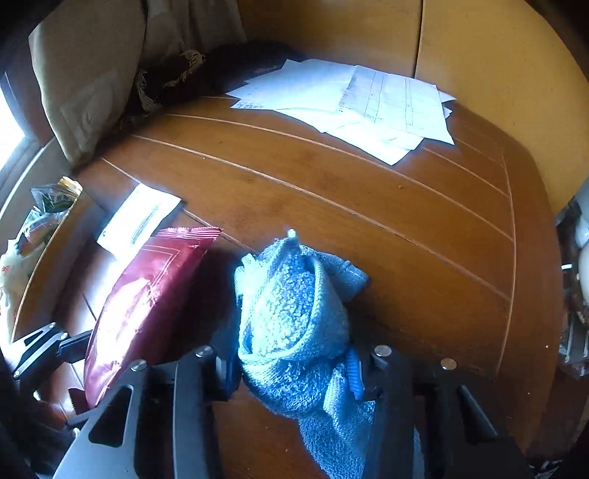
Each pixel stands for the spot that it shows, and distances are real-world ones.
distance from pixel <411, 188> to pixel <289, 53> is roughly 41.8 cm
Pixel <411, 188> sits 17.2 cm from the camera.
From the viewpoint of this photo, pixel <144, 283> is 10.7 cm away.
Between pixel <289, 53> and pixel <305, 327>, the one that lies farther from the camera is pixel <289, 53>.
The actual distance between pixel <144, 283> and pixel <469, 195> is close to 27.1 cm.
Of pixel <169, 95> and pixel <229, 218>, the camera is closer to pixel <229, 218>.
